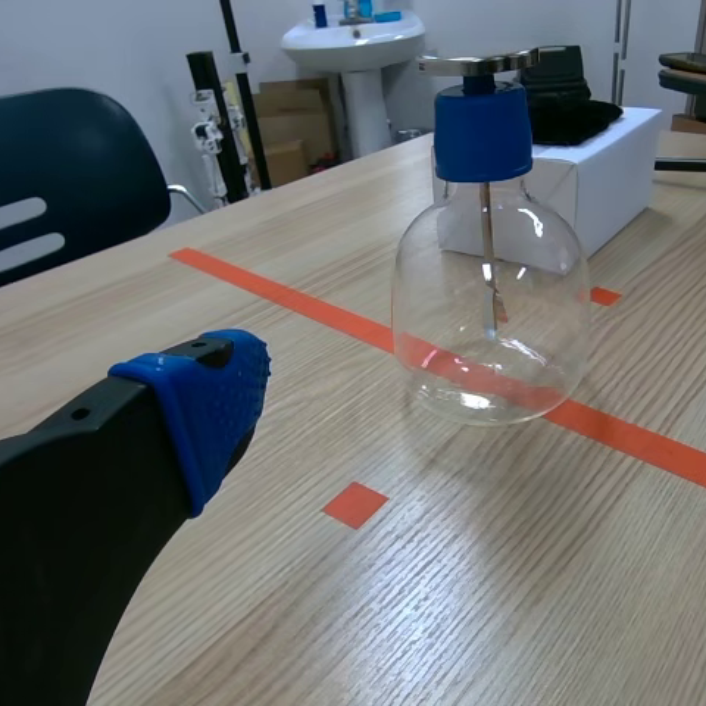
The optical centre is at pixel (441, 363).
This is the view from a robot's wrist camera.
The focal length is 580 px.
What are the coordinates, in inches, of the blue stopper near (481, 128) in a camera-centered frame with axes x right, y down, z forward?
(0.6, -3.5, 8.5)

